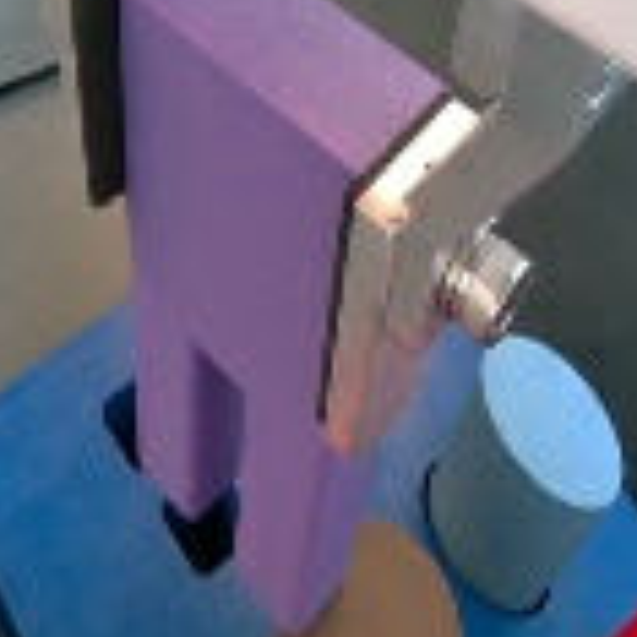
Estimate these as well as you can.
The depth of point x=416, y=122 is 12 cm.
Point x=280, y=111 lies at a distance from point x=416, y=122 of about 2 cm.
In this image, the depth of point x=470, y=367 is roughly 29 cm.
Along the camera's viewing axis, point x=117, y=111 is 15 cm out.
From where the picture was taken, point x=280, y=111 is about 12 cm away.
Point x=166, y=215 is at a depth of 15 cm.
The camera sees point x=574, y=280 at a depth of 33 cm.
